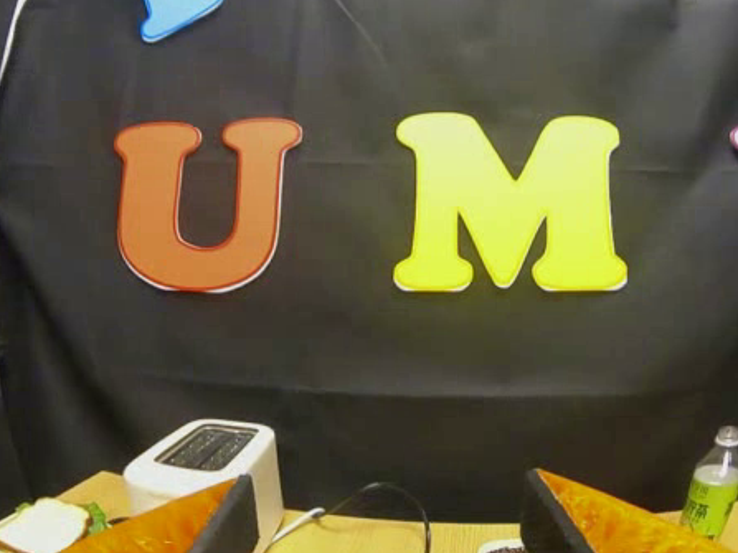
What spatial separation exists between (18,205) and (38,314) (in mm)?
211

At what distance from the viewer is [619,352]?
0.691 meters

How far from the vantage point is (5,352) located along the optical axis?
0.743 meters

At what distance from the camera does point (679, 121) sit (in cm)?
68.5

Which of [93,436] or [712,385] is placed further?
[93,436]

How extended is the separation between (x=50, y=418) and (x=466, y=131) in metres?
0.874

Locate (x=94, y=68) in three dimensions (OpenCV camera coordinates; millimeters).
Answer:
(-482, -401, 761)

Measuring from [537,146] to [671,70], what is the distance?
0.289 m

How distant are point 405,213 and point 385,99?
198 mm

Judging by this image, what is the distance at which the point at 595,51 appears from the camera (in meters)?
0.711

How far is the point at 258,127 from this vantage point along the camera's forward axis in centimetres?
75.5

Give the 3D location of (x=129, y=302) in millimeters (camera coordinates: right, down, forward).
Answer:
(-375, 50, 765)

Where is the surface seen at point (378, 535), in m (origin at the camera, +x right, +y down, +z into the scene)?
(0.008, 0.377, 0.600)

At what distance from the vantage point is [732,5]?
0.650 meters

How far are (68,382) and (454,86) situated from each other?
824 mm

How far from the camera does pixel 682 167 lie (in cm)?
68.8

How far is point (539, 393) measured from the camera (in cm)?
70.4

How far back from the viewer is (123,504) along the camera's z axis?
0.612 metres

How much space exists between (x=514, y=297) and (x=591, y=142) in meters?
0.290
